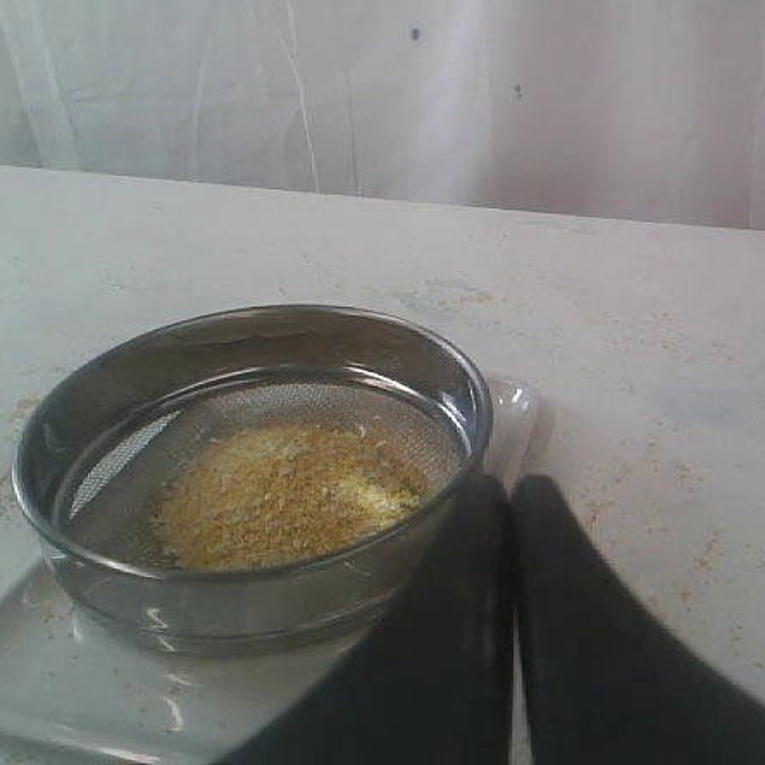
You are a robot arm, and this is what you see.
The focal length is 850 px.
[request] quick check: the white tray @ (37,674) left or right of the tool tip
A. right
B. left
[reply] B.
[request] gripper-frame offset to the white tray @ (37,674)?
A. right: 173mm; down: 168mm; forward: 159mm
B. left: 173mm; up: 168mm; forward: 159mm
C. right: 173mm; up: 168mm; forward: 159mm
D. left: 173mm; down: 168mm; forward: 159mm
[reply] D.
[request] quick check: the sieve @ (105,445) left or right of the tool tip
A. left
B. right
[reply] A.
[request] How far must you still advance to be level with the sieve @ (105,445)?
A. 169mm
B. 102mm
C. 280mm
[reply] C.
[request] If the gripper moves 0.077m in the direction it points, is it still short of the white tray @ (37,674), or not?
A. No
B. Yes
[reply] B.
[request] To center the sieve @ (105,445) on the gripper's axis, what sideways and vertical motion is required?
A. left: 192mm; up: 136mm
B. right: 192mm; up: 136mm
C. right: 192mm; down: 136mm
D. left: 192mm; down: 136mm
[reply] D.
